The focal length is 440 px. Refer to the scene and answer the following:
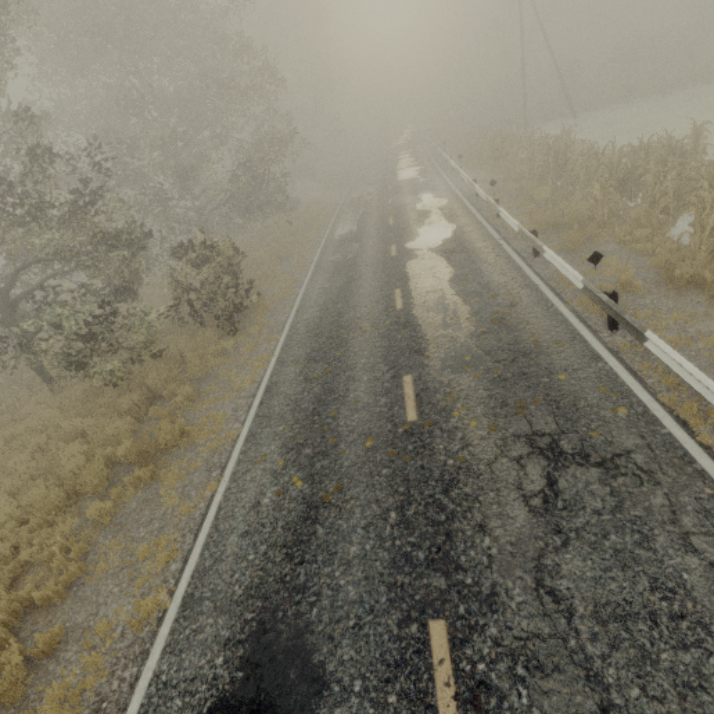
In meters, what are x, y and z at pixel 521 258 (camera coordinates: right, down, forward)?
(4.90, -2.96, 13.57)

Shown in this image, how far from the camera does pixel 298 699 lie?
4.66 meters

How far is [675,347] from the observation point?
8.36m

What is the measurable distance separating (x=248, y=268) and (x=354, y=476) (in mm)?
17066

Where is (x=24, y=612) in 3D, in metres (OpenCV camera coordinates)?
(-5.44, 4.16, 6.99)

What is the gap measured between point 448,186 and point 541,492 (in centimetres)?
2297

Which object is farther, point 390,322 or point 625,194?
point 625,194

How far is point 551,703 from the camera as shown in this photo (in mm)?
4136

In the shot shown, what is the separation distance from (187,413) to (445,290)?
7788 millimetres

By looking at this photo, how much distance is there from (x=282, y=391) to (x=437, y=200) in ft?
54.6

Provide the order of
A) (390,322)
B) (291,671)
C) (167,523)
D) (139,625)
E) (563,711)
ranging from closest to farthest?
(563,711)
(291,671)
(139,625)
(167,523)
(390,322)

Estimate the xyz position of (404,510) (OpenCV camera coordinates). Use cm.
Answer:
(65, 218, 639)

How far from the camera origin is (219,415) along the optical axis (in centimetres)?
1072

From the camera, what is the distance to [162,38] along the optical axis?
824 inches

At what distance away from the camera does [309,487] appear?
289 inches

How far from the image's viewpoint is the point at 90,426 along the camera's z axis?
482 inches

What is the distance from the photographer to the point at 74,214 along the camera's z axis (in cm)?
1161

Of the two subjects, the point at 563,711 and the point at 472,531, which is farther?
the point at 472,531

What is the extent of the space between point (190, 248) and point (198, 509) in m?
10.1

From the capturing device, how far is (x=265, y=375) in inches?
456

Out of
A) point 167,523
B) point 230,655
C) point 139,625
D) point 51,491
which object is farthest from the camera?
point 51,491

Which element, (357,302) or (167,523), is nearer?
(167,523)
